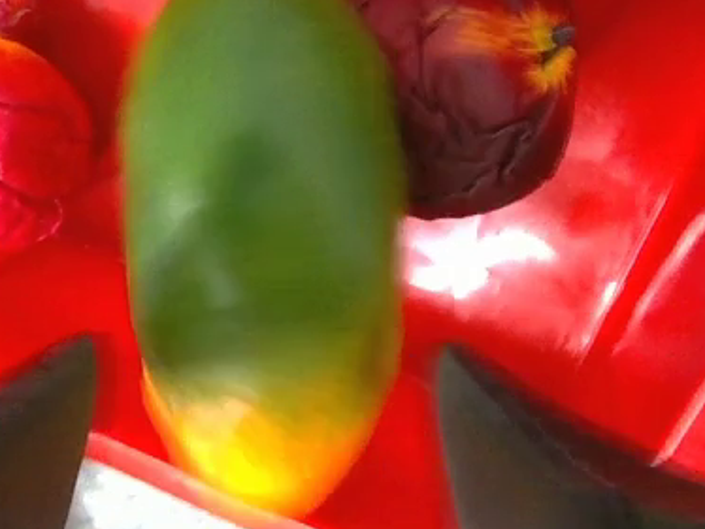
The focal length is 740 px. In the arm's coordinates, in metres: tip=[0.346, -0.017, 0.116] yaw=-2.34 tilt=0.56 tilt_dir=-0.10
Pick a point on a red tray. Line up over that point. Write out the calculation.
Red tray: pixel (656, 290)
Spot straight below the gripper: (261, 355)
Error right in the picture ≈ 0.079 m
Error up in the picture ≈ -0.013 m, after correcting for the viewing angle (in raw pixels, the point is above the landing spot)
Picture right, in the arm's axes = (cos(yaw), sin(yaw)) = (cos(-2.34), sin(-2.34)) = (-0.696, -0.718)
Picture up, in the arm's axes = (-sin(yaw), cos(yaw)) = (0.718, -0.696)
Move = error right × picture right + error up × picture up = 0.079 × (-0.696, -0.718) + (-0.013) × (0.718, -0.696) = (-0.064, -0.048) m
Goal = tip + move = (0.346, -0.017) + (-0.064, -0.048) = (0.282, -0.065) m
Length of the move = √((-0.064)² + (-0.048)²) = 0.080 m
Lined up before moving (within 0.02 m)? 0.080 ≥ 0.02, so no
